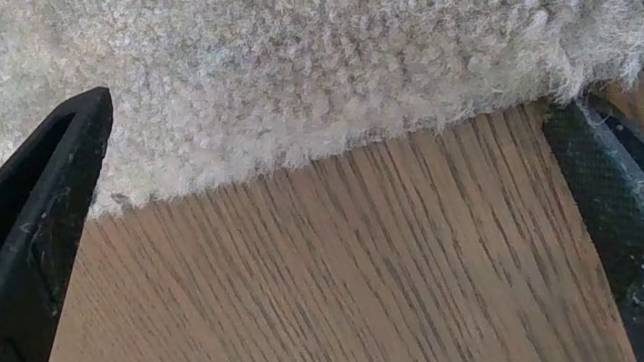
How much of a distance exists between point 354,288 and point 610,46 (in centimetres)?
8.9

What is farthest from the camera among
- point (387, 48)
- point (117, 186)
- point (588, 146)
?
point (117, 186)

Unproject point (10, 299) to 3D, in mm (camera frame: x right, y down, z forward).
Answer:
(-38, 15, 70)

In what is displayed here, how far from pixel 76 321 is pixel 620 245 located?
22.2 centimetres

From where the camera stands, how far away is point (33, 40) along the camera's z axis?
183mm

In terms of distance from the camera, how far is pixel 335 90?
5.56 inches

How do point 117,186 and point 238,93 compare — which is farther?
point 117,186

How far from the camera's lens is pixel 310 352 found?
18.5 cm

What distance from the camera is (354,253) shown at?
6.31 inches

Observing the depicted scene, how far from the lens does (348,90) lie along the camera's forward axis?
0.14 metres

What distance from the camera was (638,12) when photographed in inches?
4.18

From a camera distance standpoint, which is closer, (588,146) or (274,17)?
(588,146)

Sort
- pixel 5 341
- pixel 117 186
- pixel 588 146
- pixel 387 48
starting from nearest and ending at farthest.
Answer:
pixel 5 341 < pixel 588 146 < pixel 387 48 < pixel 117 186

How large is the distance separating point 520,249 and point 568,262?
10mm

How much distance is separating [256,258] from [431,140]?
0.07m

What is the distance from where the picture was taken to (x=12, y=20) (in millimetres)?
184

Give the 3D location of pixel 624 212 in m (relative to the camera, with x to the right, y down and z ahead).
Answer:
(0.046, 0.005, 0.092)

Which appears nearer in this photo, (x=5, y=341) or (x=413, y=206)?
(x=5, y=341)

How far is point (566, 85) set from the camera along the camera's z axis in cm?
11.7

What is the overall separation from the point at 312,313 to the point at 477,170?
0.230ft

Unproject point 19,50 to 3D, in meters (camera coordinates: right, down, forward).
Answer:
(-0.103, -0.044, 0.189)

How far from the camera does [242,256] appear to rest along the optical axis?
0.596 feet

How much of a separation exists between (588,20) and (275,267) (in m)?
0.11
